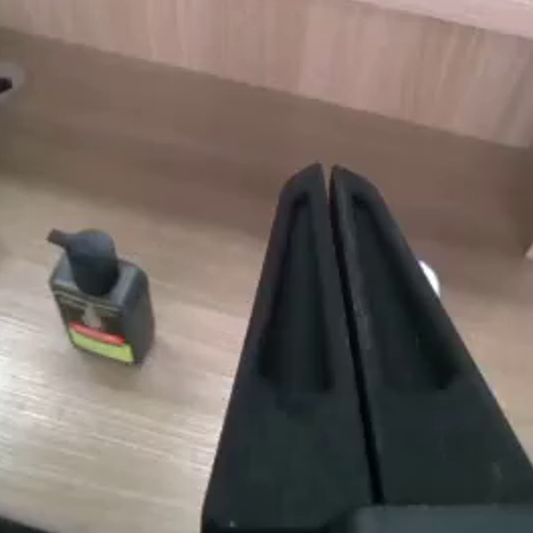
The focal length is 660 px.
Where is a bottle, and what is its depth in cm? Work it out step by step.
Location: (97, 281)
Endpoints: (55, 297), (148, 297)
Size in pixels = 148 - 55 = 93 px
True size: about 6.3 cm
Depth = focal length * true size / size in pixels = 660 * 6.3 / 93 = 44.7 cm
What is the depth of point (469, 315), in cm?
56.7
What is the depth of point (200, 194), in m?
0.616
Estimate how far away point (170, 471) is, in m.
0.464
